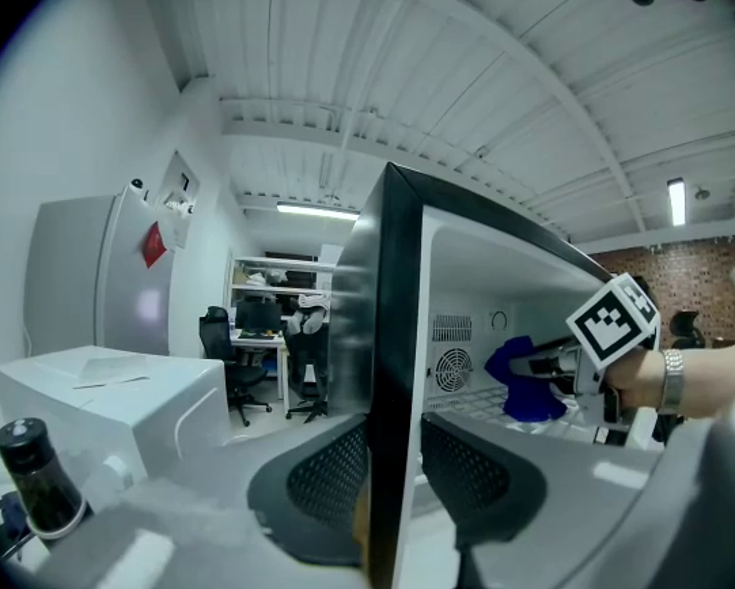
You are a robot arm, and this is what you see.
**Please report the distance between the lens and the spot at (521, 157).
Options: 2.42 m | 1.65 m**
1.65 m

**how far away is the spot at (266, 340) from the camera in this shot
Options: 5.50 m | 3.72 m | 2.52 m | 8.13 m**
2.52 m

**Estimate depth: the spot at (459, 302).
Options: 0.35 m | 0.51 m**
0.35 m

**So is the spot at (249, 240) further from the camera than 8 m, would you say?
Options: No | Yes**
No

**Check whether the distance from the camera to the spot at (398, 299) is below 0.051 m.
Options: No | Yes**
No

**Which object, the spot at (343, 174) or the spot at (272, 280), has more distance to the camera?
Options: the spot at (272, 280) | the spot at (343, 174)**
the spot at (272, 280)

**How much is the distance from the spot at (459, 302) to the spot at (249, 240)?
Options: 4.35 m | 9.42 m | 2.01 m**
4.35 m

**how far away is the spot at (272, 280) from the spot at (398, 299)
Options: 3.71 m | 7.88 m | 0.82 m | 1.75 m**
3.71 m

